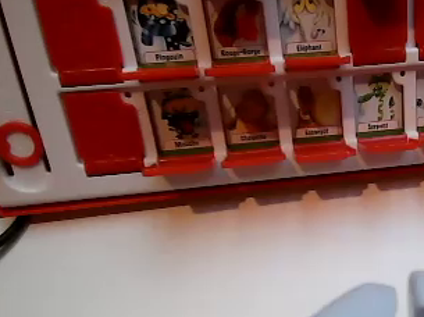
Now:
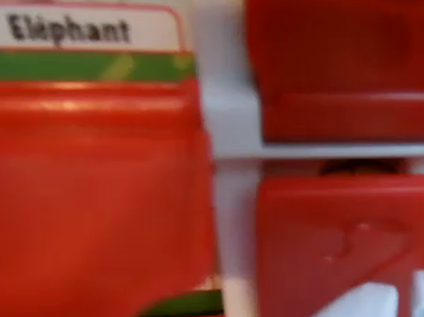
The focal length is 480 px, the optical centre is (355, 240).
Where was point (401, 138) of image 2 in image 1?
[386, 62]
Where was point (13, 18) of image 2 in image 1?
[297, 46]
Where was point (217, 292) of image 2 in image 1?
[339, 134]
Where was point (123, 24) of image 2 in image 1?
[319, 45]
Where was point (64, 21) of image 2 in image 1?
[307, 46]
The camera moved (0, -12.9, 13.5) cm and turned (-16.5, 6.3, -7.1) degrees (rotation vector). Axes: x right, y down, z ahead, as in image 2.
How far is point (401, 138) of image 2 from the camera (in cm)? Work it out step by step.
Match in image 1: (386, 62)
Lens distortion: small
With the camera's turn undone = (386, 62) rotated by (16.5, -6.3, 7.1) degrees = (369, -115)
Disparity in y = -115 - 138 = -253 px
Pixels from centre = -115 - 240 = -355 px
Depth = (focal length * move down - pixels from centre * move ahead) / disparity = (480 * (-12.9) - (-355) * 13.5) / (-253) = (-6192 - (-4792.5)) / (-253) = -1399.5 / (-253) = 5.5 cm
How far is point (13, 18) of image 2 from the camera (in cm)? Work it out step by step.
Match in image 1: (297, 46)
Lens distortion: small
With the camera's turn undone = (297, 46) rotated by (16.5, -6.3, 7.1) degrees = (266, -159)
Disparity in x = 266 - 13 = 253 px
Pixels from centre = 266 - 355 = -89 px
Depth = (focal length * move right - pixels from centre * move ahead) / disparity = (480 * 0 - (-89) * 13.5) / 253 = (0 - (-1201.5)) / 253 = 1201.5 / 253 = 4.7 cm
